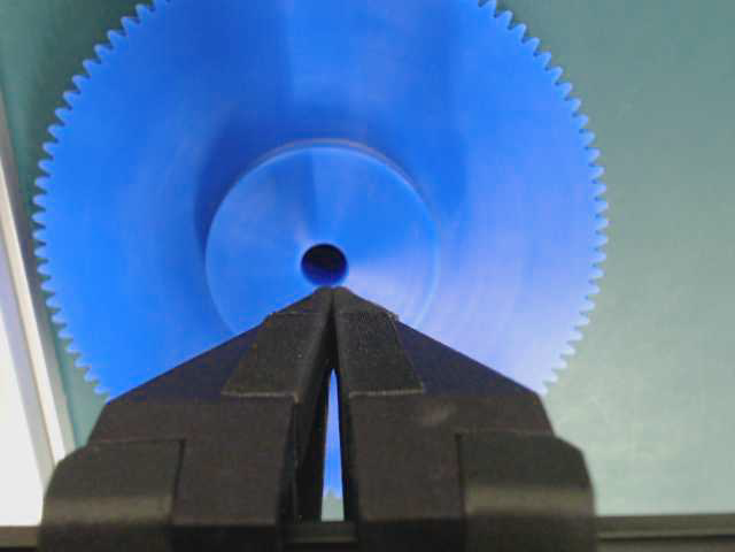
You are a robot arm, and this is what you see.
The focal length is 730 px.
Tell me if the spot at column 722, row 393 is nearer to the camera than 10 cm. no
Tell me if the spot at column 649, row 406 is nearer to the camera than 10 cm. no
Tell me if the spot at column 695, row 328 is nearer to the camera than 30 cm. yes
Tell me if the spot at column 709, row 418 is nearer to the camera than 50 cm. yes
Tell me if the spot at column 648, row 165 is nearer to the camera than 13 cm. no
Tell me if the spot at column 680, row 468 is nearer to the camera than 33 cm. yes
